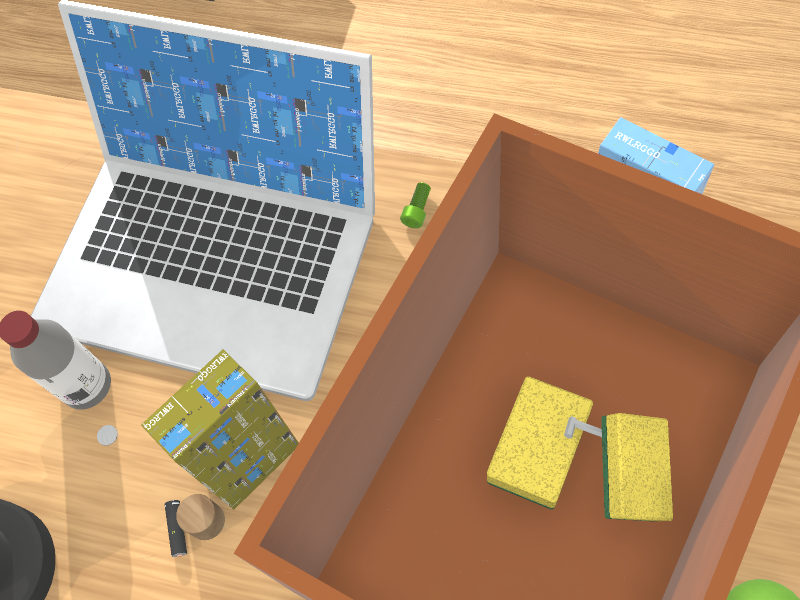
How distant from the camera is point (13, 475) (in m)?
0.898

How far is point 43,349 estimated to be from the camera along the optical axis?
0.812 metres

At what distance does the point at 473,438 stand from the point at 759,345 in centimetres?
27.5

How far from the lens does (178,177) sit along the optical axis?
39.76 inches

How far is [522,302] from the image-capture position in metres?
0.923

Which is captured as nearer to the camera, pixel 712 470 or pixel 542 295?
pixel 712 470

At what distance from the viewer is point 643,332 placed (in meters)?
0.899

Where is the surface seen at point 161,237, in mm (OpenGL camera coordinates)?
(-253, 66, -979)

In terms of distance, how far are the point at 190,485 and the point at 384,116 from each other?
115.0cm

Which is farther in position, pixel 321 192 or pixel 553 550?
pixel 321 192

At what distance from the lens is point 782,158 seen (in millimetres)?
1755

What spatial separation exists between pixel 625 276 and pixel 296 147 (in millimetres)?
348

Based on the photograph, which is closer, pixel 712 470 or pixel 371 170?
pixel 712 470

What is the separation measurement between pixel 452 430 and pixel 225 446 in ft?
0.746

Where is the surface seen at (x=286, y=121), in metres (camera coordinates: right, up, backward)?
(-0.112, 0.176, -0.907)

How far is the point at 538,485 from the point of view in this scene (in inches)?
32.00

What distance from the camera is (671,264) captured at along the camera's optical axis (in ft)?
2.617
